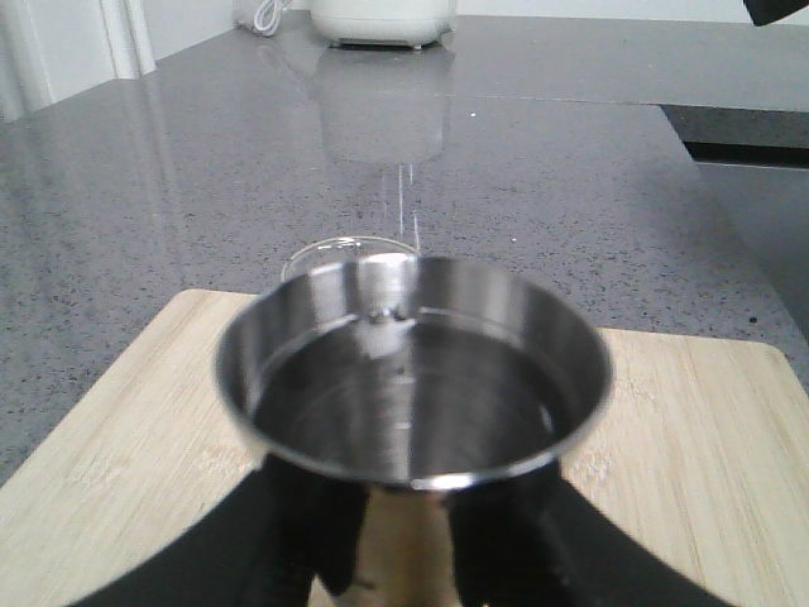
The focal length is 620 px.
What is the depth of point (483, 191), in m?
0.466
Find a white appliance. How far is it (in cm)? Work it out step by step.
Pixel: (413, 24)
Opposite edges: (314, 24), (455, 24)
Size in the image = 455 − 314 = 141 px
True size ≈ 20.9 cm
Depth = focal length × true size ÷ size in the image = 620 × 20.9 ÷ 141 = 91.9 cm
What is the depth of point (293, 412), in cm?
10.5
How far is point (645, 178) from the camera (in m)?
0.487
